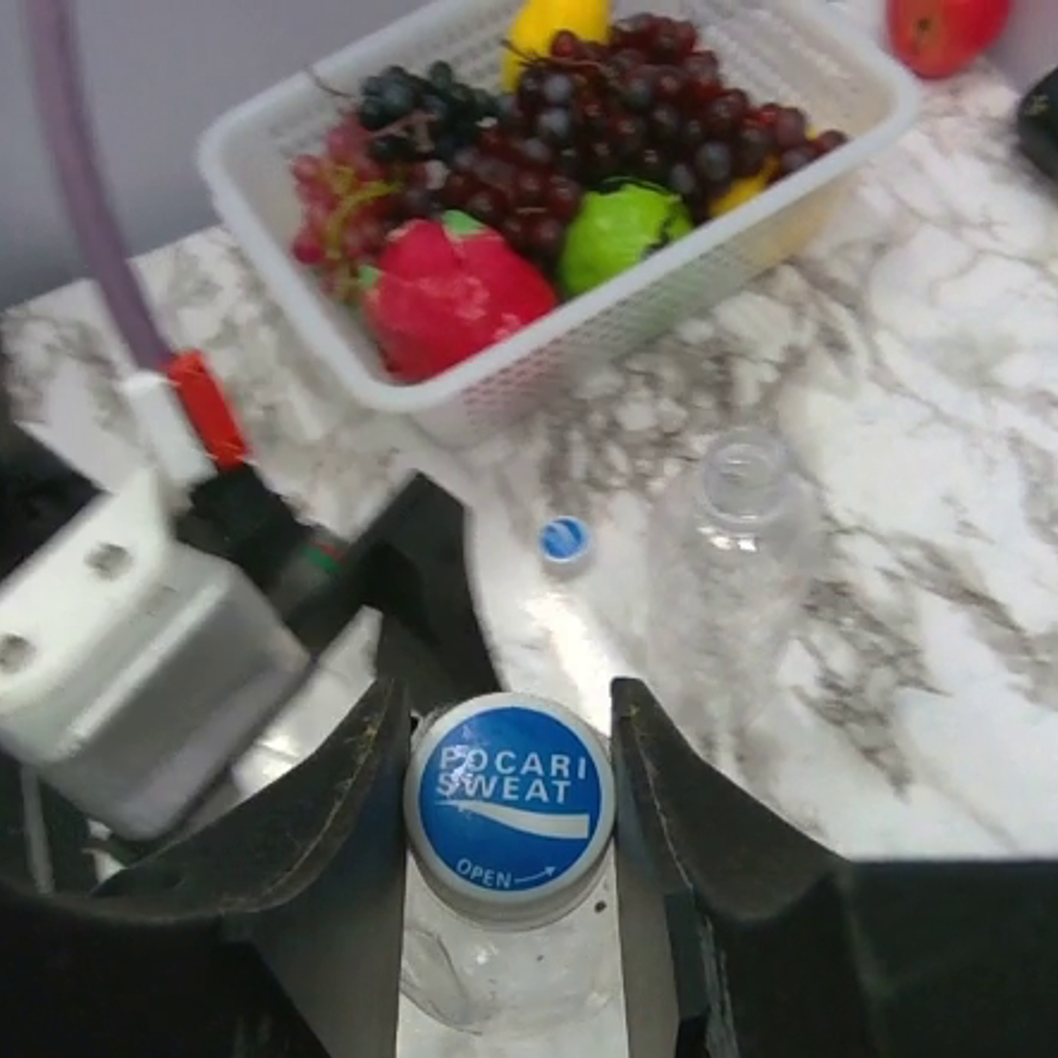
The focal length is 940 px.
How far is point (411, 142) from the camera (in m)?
0.517
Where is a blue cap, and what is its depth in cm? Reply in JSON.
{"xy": [507, 810], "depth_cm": 12.0}
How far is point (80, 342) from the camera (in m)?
0.631
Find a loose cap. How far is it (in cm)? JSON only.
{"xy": [567, 540], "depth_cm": 50.7}
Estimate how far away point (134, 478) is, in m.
0.162
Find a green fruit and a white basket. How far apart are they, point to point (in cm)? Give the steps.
Green fruit: at (624, 232), depth ≈ 50.5 cm
White basket: at (603, 318), depth ≈ 49.6 cm
Difference in the image plane ≈ 5.1 cm
Depth difference = 50.5 - 49.6 = 0.9 cm
Distance = sqrt(difference in the image plane^2 + depth difference^2) = sqrt(5.1^2 + 0.9^2) = 5.2 cm
